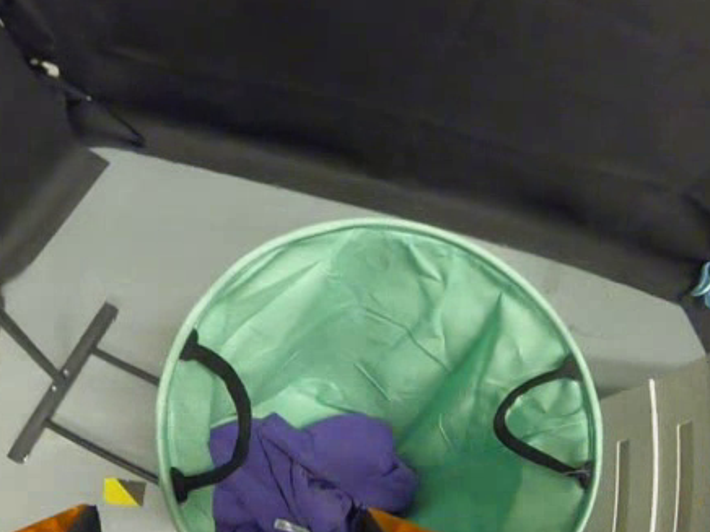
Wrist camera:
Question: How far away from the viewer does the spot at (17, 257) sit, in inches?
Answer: Approximately 33 in.

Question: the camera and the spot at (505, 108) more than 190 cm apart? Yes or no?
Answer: no

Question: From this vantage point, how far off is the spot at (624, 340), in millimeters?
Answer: It's about 1140 mm away.

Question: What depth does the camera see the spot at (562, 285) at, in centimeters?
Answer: Roughly 117 cm from the viewpoint.

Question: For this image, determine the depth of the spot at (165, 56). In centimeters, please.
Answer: Roughly 77 cm.

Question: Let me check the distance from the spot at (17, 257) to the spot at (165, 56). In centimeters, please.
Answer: Around 52 cm, point to point.

